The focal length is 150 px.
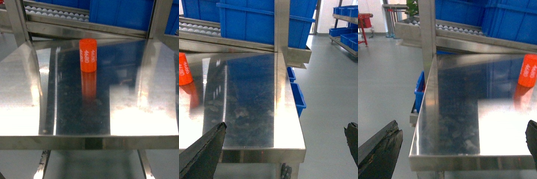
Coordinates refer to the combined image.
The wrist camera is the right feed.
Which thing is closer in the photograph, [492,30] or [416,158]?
[416,158]

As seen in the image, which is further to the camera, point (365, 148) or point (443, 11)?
point (443, 11)

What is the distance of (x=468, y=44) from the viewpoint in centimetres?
70.5

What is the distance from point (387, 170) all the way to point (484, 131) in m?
0.216

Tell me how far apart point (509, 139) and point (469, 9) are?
1119mm

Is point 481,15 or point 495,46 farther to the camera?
point 481,15

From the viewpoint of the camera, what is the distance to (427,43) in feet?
2.238

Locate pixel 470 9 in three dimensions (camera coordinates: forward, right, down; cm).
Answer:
(113.1, 17.4, -60.6)

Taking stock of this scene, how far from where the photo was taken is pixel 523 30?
0.753m

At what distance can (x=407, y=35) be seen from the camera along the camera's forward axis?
27.90 inches

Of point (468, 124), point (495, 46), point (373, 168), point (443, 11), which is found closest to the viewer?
point (373, 168)

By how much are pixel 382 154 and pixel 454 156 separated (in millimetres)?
169

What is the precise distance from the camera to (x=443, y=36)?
0.725 metres

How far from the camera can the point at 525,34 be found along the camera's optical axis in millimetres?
763

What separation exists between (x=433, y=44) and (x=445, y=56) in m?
0.086

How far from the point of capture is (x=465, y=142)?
24.8 cm

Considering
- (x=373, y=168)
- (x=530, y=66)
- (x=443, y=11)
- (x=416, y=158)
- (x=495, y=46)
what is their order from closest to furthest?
(x=373, y=168) < (x=416, y=158) < (x=530, y=66) < (x=495, y=46) < (x=443, y=11)

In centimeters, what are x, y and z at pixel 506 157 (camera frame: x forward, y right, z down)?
(23.0, 9.3, 10.7)

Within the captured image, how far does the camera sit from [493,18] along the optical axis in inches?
29.87

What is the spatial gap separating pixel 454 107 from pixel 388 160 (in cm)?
25.8

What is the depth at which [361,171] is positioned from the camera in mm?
62

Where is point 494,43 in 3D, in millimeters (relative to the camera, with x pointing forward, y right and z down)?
(740, 232, -226)

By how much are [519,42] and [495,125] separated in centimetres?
62.0
